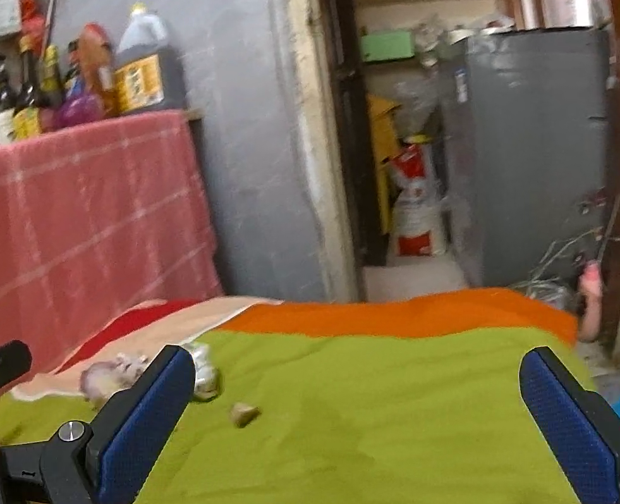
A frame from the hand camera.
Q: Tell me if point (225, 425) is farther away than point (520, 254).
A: No.
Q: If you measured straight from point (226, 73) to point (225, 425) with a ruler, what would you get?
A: 63.8 centimetres.
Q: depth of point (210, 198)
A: 78.6 centimetres.
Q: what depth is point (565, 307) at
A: 87.2 centimetres.
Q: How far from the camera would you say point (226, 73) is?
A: 68.3 centimetres.
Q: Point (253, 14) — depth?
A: 63.0 centimetres.
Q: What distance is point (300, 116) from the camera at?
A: 69.4 centimetres.
